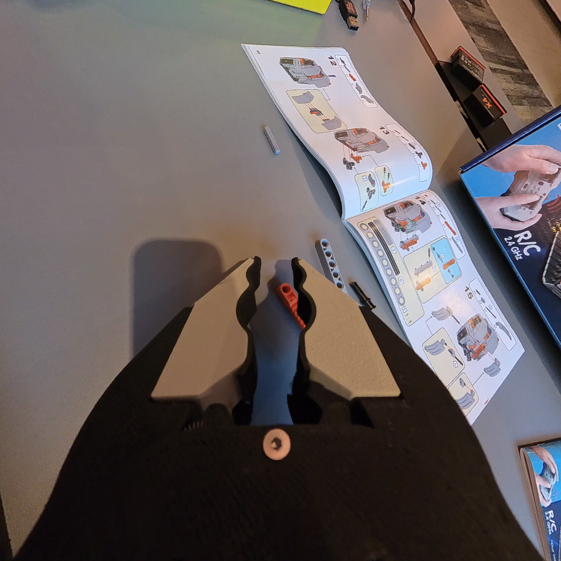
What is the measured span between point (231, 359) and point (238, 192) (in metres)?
0.127

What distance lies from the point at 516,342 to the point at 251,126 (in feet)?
1.017

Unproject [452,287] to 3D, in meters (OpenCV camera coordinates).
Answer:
(0.156, 0.006, 0.213)

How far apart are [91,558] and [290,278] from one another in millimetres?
137

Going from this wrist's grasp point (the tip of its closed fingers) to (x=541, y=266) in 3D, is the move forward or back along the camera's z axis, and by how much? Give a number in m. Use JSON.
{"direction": "forward", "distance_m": 0.058}

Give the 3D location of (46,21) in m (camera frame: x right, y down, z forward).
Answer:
(-0.149, -0.165, 0.150)

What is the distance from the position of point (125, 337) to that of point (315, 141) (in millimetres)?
194

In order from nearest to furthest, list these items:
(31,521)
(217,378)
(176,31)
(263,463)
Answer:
(263,463) → (217,378) → (31,521) → (176,31)

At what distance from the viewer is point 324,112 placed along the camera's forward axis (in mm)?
217

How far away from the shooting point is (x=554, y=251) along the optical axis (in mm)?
204

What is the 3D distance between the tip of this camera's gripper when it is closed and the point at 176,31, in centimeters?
20.3

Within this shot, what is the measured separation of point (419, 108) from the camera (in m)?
0.287

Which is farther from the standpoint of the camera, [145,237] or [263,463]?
[145,237]

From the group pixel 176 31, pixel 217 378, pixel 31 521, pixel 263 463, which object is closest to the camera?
pixel 263 463

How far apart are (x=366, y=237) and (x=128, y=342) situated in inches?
6.70

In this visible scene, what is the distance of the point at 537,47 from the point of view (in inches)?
129.06

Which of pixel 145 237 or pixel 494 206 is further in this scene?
pixel 494 206

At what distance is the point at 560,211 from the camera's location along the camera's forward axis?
0.198 m

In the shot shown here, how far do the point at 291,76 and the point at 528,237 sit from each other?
261 millimetres

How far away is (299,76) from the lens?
8.73 inches

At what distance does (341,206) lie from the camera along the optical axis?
0.644 ft

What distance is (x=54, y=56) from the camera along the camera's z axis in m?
0.146

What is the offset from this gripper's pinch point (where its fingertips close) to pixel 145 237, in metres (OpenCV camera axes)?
(-0.076, -0.012, -0.017)

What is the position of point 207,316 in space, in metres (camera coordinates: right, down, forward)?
(-0.028, 0.014, 0.090)

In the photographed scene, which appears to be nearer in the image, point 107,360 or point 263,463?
point 263,463

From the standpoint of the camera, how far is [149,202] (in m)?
0.142

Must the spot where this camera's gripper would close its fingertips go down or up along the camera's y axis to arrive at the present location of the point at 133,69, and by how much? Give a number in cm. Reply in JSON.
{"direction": "up", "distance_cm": 13.3}
